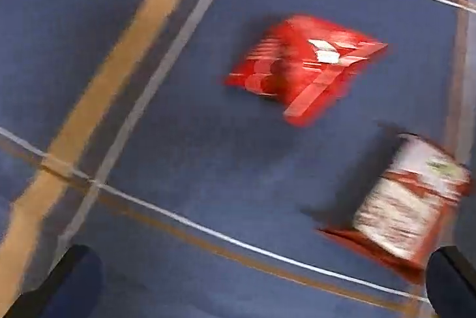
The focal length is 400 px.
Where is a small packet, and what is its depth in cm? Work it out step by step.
Location: (304, 63)
Edge pixels: (269, 30), (342, 96)
Apparent span = √((342 - 269)² + (96 - 30)²) = 98 px
Real span ≈ 5.4 cm
Depth = focal length · real span / apparent span = 400 · 5.4 / 98 = 22.0 cm
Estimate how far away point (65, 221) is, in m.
0.214
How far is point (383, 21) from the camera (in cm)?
27.2
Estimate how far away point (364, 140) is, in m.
0.231
